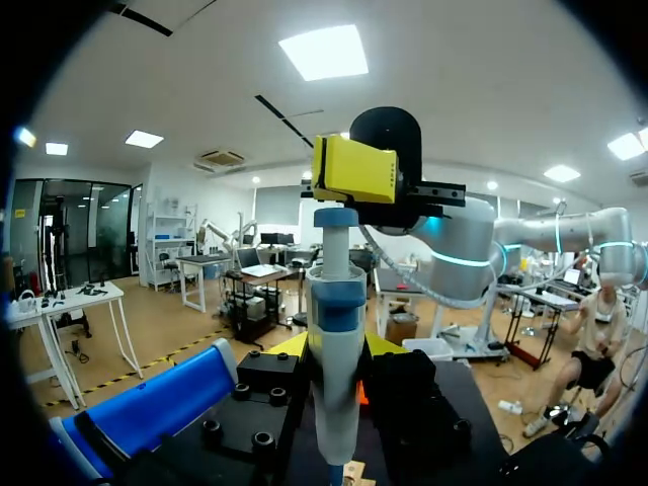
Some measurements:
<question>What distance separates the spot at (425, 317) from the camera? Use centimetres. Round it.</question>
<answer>approx. 303 cm</answer>
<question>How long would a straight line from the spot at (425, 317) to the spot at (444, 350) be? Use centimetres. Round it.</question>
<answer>approx. 156 cm</answer>
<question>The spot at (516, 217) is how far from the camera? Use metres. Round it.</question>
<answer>approx. 4.36 m</answer>
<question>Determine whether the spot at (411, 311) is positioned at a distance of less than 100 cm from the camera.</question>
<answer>no</answer>
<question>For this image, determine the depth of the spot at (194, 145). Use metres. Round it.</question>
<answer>approx. 2.71 m</answer>
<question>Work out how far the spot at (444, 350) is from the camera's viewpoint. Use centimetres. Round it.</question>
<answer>approx. 154 cm</answer>
